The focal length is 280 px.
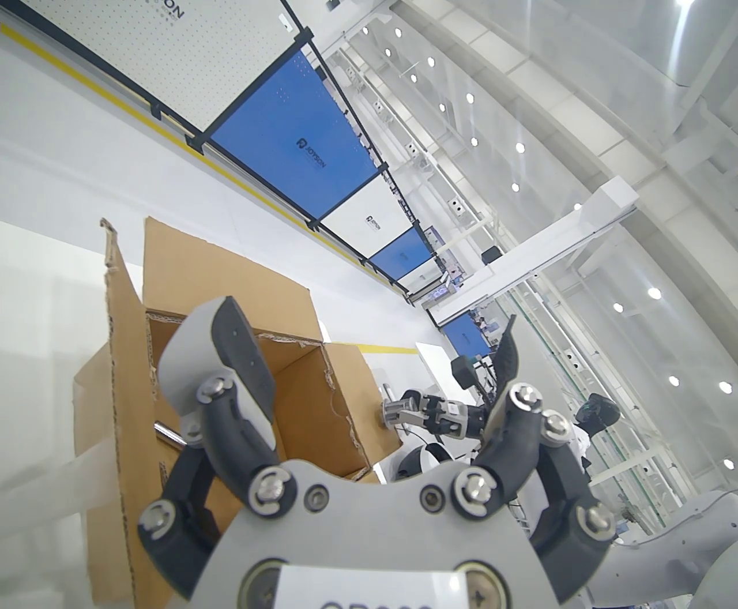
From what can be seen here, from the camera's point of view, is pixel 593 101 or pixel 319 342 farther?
pixel 593 101

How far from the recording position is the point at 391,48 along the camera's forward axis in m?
6.017

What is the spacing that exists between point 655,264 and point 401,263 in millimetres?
4068

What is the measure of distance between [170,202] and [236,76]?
96.8cm

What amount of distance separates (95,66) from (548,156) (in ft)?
19.162

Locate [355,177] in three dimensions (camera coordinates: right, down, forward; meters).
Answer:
(-0.199, -1.270, 2.731)

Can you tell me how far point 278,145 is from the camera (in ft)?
7.126

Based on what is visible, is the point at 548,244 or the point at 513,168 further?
the point at 513,168

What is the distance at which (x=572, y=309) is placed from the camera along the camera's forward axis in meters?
5.857

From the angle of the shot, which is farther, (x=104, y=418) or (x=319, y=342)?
(x=319, y=342)

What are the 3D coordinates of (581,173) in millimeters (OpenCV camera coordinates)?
(3525, -2243, 4546)

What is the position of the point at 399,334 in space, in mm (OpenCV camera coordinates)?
(328, 403, 3755)

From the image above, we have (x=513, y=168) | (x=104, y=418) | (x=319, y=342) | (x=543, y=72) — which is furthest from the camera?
(x=513, y=168)

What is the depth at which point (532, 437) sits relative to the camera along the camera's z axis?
73mm

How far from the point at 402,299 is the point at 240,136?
11.678ft

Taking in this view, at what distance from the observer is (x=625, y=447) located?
5.173m

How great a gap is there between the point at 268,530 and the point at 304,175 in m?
2.801

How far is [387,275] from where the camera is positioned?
454.7 centimetres

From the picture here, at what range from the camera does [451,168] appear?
6.351 meters

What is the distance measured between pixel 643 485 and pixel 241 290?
8.063 metres

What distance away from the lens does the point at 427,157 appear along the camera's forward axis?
6059 mm

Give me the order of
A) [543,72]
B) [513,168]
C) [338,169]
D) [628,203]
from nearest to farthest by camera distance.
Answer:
[338,169], [628,203], [543,72], [513,168]

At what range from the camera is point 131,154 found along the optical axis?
1345mm
